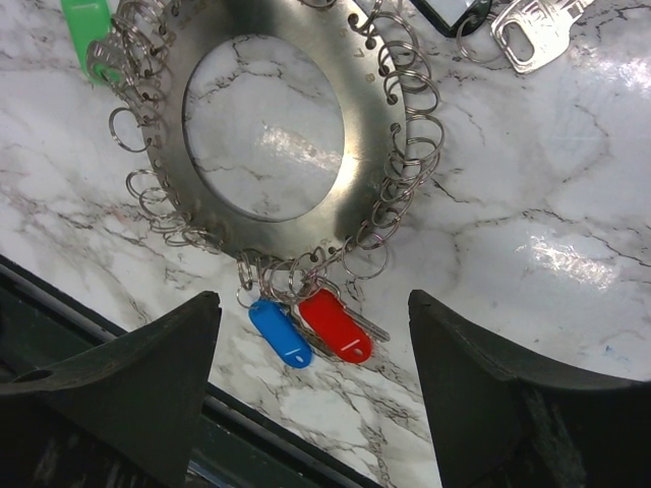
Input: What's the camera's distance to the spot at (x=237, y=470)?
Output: 30.5 cm.
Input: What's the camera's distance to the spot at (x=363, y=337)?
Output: 21.1 cm.
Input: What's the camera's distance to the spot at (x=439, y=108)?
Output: 16.0 cm.
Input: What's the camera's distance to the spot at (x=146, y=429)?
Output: 8.8 cm.
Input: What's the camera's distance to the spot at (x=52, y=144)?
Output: 24.5 cm.
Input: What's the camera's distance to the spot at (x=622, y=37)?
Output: 13.2 cm.
